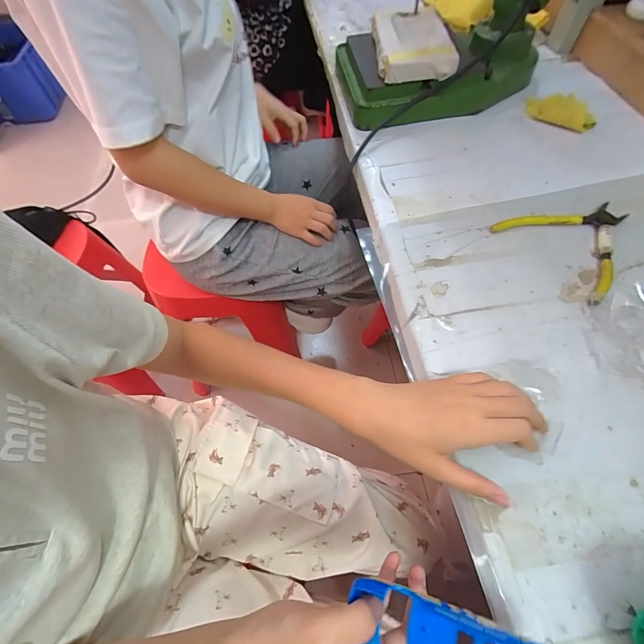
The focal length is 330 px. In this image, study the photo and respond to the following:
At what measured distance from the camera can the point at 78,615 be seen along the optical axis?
0.971ft

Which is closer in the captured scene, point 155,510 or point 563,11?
point 155,510

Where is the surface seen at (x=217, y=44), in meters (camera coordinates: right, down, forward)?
(-0.134, -0.356, 0.429)

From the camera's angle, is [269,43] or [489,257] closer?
[489,257]

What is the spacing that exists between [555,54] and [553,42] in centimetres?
5.4

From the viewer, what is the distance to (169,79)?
405 millimetres

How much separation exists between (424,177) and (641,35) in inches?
16.78

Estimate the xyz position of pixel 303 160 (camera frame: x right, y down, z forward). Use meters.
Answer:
(-0.037, -0.320, 0.663)

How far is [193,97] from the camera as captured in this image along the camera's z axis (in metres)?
0.459

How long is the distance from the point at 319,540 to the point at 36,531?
0.314 metres

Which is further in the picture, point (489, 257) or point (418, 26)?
point (418, 26)

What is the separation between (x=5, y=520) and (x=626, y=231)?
0.628 metres

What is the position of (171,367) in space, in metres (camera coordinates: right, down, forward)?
(-0.158, 0.048, 0.353)

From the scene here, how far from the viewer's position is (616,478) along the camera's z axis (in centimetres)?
26.3

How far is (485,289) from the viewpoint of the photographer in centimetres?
35.6

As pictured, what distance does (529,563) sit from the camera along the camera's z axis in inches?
9.42

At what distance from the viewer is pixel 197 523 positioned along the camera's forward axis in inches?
16.79

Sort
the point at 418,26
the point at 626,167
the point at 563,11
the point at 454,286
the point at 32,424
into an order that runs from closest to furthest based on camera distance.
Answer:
the point at 32,424 < the point at 454,286 < the point at 626,167 < the point at 418,26 < the point at 563,11

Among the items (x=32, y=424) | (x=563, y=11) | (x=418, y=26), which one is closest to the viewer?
(x=32, y=424)

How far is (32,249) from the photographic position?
0.211 m

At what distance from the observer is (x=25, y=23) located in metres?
0.353

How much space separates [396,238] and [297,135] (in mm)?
416

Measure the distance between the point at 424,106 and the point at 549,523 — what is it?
54.1 centimetres
